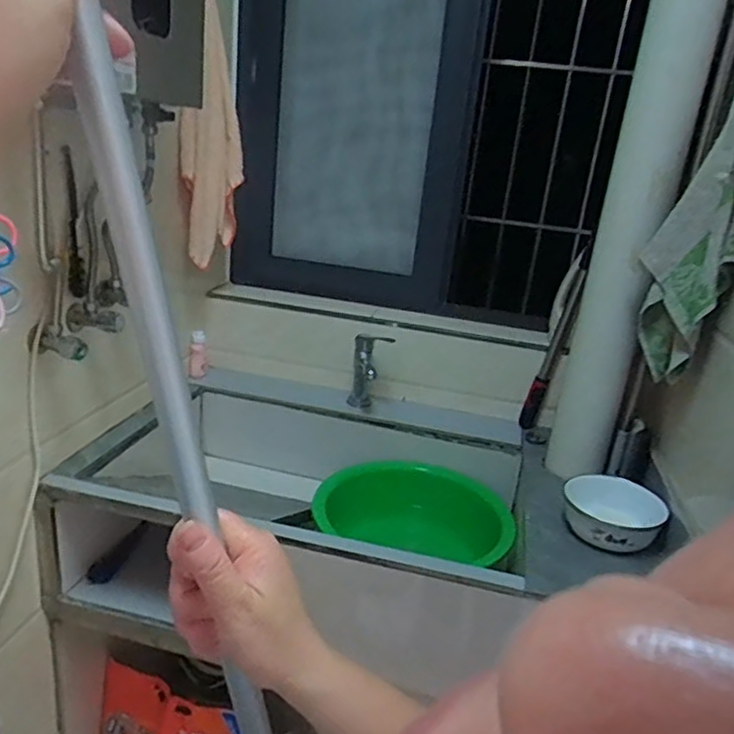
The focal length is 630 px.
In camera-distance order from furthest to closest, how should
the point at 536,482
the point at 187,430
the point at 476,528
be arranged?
the point at 476,528, the point at 536,482, the point at 187,430

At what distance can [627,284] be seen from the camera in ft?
3.253

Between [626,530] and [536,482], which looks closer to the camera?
[626,530]

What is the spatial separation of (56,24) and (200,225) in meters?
1.122

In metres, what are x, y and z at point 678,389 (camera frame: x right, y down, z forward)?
(0.498, 0.036, 1.015)

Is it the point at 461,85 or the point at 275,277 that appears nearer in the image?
the point at 461,85

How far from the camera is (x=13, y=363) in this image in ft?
3.112

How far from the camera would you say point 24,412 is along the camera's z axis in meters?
0.987

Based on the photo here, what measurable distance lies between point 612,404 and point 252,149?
0.995 metres

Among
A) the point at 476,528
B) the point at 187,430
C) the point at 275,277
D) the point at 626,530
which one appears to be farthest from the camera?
the point at 275,277

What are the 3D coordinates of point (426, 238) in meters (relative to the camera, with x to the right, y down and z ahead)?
(0.137, -0.295, 1.454)

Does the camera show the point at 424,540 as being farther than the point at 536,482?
Yes

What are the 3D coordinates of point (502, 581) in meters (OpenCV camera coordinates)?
(0.189, 0.300, 0.889)

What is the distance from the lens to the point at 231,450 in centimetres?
150.0

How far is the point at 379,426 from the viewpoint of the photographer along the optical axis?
138.4 centimetres

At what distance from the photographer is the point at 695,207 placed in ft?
2.907

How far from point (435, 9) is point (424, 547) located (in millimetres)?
1084

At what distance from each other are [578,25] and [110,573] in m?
1.503

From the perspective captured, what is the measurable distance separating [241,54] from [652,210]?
95.4 cm

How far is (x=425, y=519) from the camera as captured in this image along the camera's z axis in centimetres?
131.3

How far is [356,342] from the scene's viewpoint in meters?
1.403

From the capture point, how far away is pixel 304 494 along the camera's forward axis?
1.484 metres

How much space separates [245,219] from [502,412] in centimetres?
78.6
